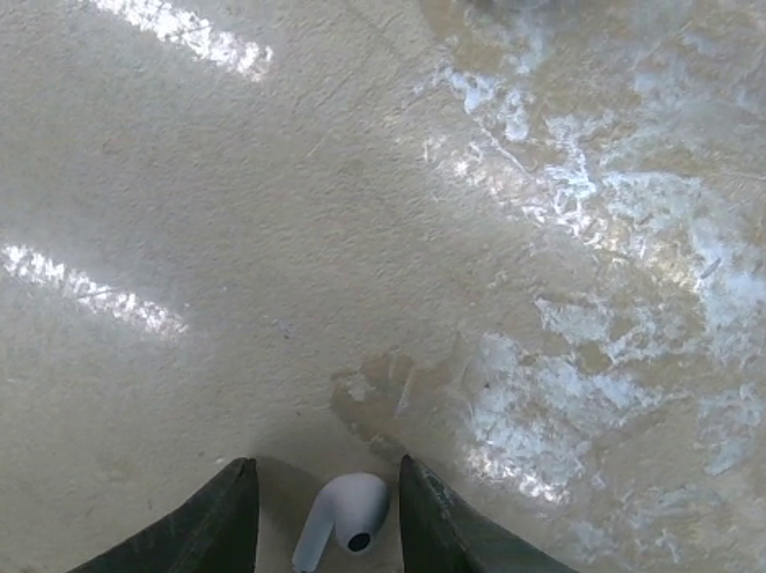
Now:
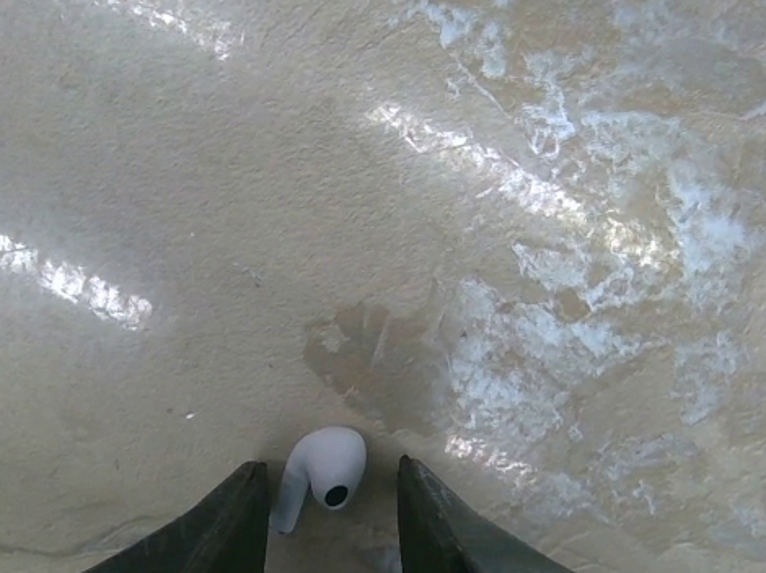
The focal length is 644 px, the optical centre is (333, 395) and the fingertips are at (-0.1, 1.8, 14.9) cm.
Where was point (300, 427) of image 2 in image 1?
[326, 473]
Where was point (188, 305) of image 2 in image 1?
[220, 355]
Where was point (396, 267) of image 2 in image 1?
[421, 321]
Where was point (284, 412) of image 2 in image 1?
[310, 458]
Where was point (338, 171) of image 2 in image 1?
[365, 229]
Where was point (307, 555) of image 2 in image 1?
out of view
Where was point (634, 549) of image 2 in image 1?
out of view
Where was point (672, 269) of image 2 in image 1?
[694, 323]
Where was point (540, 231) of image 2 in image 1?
[562, 287]
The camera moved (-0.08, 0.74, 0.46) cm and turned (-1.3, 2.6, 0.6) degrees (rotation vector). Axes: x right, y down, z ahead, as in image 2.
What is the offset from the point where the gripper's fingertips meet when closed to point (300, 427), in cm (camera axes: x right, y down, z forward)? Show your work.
Match in image 1: (326, 473)
Lens distortion: small
Without the rotation = (326, 473) rotated by (1.3, -2.6, -0.6) degrees = (298, 459)
Shift in y = 459 - 427 = 32 px
Pixels from centre = 459 - 395 = 64 px
Depth = (focal length * move down - pixels from centre * move ahead) / shift = (644 * 0.74 - 64 * 0.46) / 32 = (476.56 - 29.44) / 32 = 447.12 / 32 = 14.0 cm
Right of the camera = (x - centre x) * depth / focal length = (300 - 333) * 14.0 / 644 = -0.7 cm
Down from the camera = (y - centre y) * depth / focal length = (427 - 395) * 14.0 / 644 = 0.7 cm
From the fingertips = (right, down, depth) - fingertips = (-0.7, 0.7, 14.0) - (-0.1, 1.8, 14.9) = (-0.6, -1.1, -0.9) cm
Between the fingers? maybe
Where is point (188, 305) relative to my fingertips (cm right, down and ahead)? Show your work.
Match in image 1: (220, 355)
Lens distortion: small
Without the rotation = (220, 355) rotated by (1.3, -2.6, -0.6) degrees = (189, 341)
Shift in y = 341 - 305 = 36 px
Pixels from centre = 341 - 395 = -54 px
Depth = (focal length * move down - pixels from centre * move ahead) / shift = (644 * 0.74 - (-54) * 0.46) / 36 = (476.56 - (-24.84)) / 36 = 501.4 / 36 = 13.9 cm
Right of the camera = (x - centre x) * depth / focal length = (188 - 333) * 13.9 / 644 = -3.1 cm
Down from the camera = (y - centre y) * depth / focal length = (305 - 395) * 13.9 / 644 = -1.9 cm
From the fingertips = (right, down, depth) - fingertips = (-3.1, -1.9, 13.9) - (-0.1, 1.8, 14.9) = (-3.0, -3.7, -1.0) cm
Between the fingers? no
